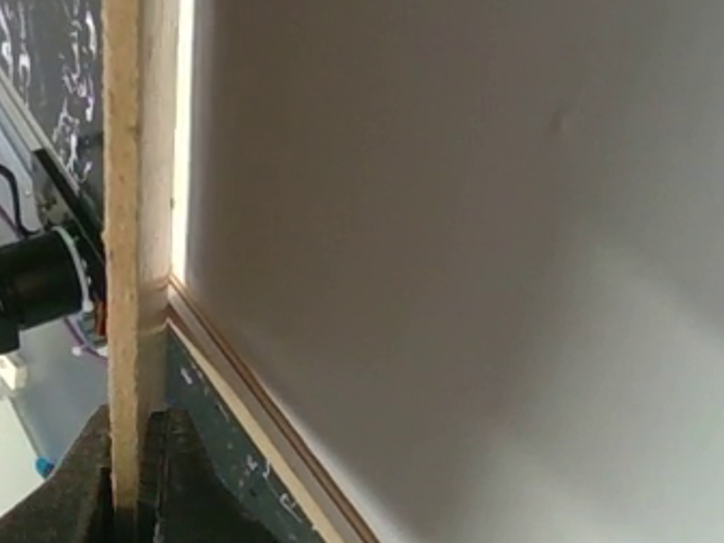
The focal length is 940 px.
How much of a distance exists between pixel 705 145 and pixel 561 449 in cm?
10.5

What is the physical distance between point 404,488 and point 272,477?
0.388 ft

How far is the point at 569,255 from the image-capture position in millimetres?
263

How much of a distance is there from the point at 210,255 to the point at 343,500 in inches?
5.34

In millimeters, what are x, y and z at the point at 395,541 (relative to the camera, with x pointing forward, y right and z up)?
(397, 13, -114)

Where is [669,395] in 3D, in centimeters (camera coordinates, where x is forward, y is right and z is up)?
(25.3, 7.6, -3.2)

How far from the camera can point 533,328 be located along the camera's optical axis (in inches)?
11.15

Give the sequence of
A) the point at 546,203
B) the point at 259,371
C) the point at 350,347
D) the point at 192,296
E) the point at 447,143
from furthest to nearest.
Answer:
the point at 192,296 > the point at 259,371 > the point at 350,347 > the point at 447,143 > the point at 546,203

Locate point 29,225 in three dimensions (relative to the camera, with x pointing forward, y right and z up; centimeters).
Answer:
(73.3, -27.2, 3.8)

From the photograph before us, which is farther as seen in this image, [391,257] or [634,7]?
[391,257]

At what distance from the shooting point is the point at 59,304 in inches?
24.41

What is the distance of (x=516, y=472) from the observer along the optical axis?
311mm

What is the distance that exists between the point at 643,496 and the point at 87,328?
52.2 cm

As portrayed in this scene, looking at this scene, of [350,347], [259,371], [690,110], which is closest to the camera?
[690,110]

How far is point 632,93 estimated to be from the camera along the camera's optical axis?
0.23 metres

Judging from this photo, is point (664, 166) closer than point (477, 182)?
Yes

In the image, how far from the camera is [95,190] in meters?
0.60

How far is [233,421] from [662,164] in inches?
12.48

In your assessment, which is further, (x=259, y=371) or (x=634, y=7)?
(x=259, y=371)

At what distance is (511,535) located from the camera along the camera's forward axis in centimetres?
32.2

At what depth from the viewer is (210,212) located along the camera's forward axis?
0.44 m

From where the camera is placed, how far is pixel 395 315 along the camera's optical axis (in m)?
0.34

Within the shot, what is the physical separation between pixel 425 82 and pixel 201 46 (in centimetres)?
14.2
